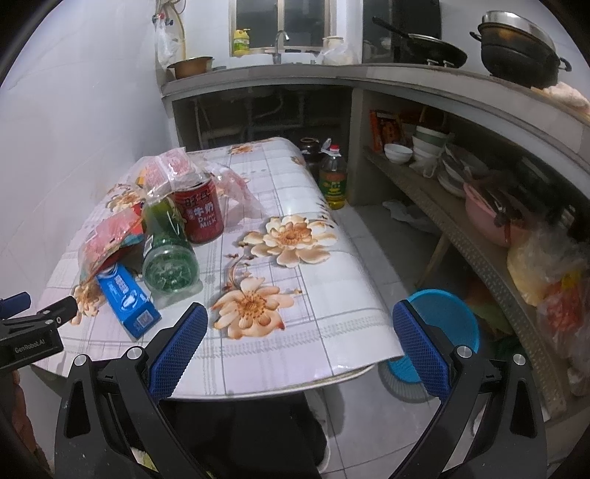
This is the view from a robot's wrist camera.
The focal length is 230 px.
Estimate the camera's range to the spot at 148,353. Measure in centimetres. 6.3
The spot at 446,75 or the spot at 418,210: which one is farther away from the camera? spot at 418,210
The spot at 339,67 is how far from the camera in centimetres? 88.6
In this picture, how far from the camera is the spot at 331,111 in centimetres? 141.0
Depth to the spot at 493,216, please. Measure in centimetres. 42.0
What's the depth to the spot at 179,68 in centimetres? 82.6
